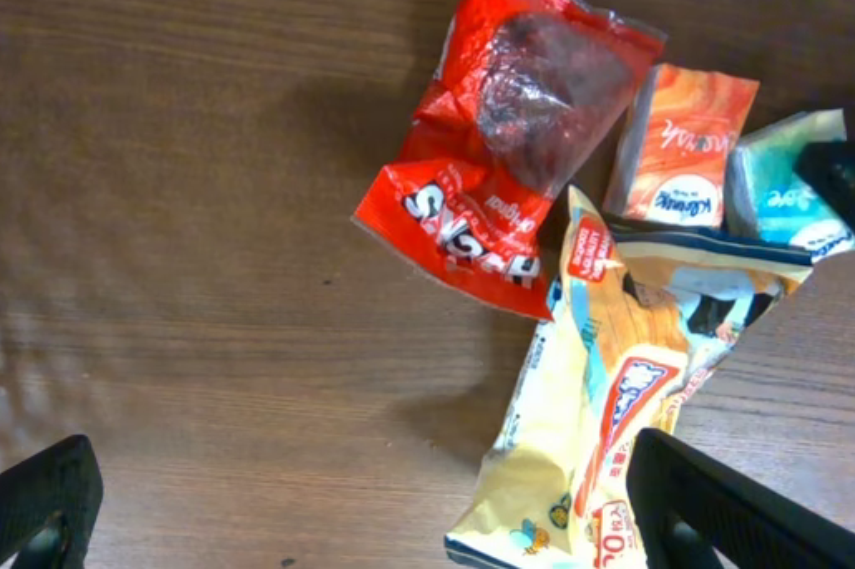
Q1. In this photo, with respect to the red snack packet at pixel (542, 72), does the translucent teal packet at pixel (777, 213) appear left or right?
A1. right

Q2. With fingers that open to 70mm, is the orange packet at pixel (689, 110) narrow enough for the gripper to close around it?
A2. yep

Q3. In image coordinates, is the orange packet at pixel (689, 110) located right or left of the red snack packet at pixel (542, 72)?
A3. right

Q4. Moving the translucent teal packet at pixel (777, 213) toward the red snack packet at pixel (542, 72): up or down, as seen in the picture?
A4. up

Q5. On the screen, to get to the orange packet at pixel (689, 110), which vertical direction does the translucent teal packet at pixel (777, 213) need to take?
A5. up

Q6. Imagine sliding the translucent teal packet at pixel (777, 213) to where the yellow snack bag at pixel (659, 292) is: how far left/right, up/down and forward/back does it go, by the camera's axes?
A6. 76mm to the left, then 39mm down, then 29mm back

